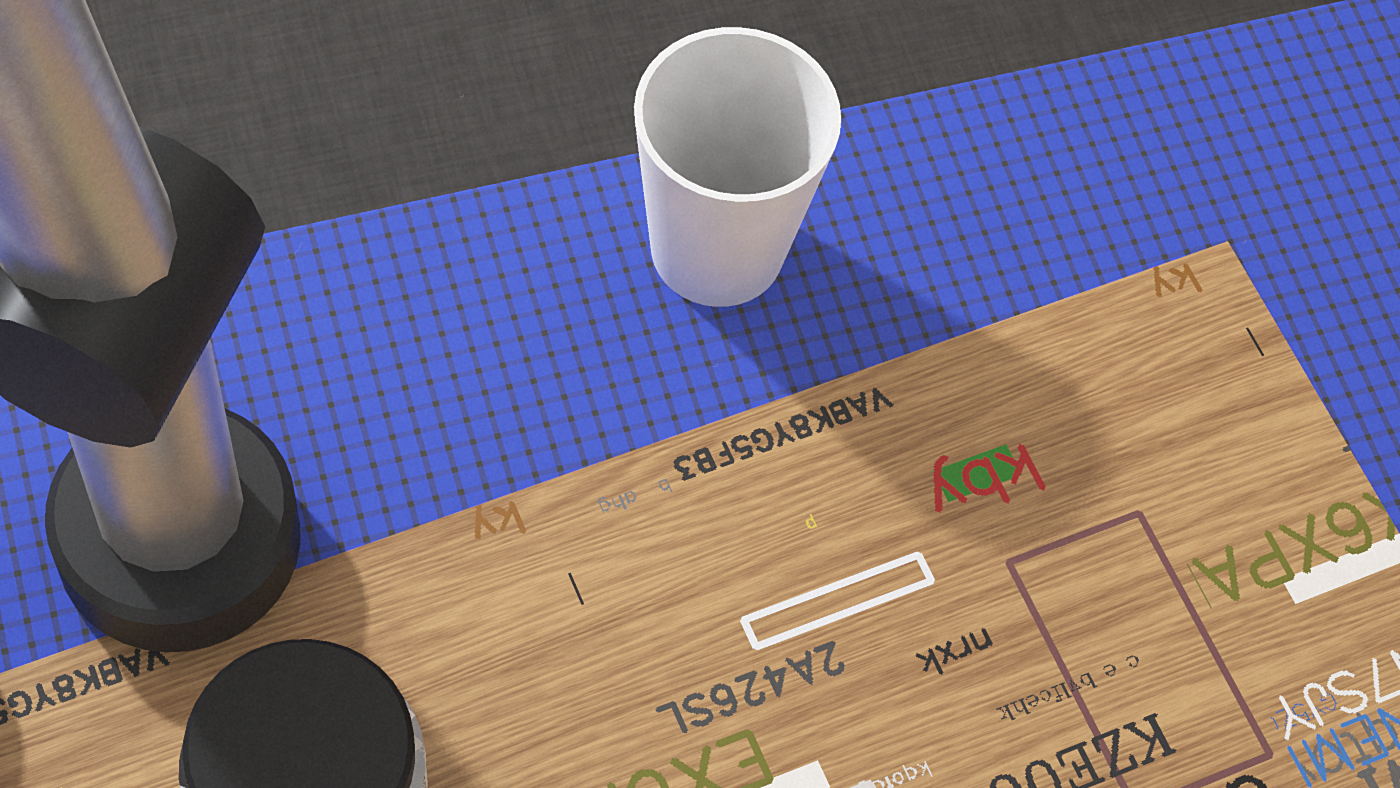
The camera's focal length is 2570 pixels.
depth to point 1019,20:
76 inches
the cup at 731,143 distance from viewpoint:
41 inches
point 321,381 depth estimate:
40 inches
